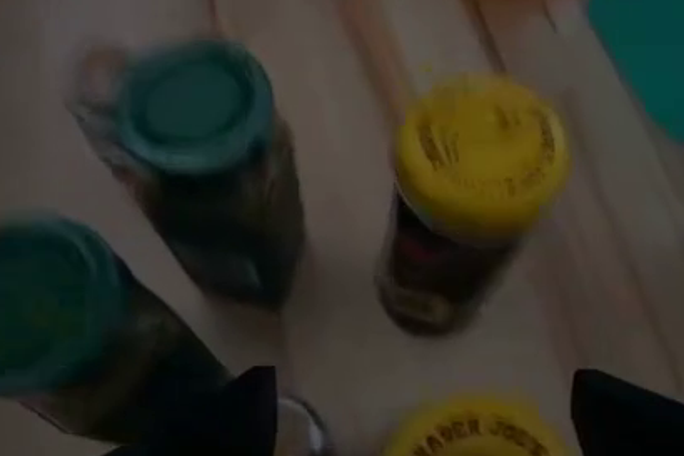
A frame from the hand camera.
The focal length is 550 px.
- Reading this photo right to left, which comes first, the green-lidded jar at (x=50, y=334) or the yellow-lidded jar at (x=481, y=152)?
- the yellow-lidded jar
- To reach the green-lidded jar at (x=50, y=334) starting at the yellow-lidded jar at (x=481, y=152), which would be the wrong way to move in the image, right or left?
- right
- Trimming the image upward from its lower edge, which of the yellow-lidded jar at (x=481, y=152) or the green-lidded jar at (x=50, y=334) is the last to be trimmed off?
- the yellow-lidded jar
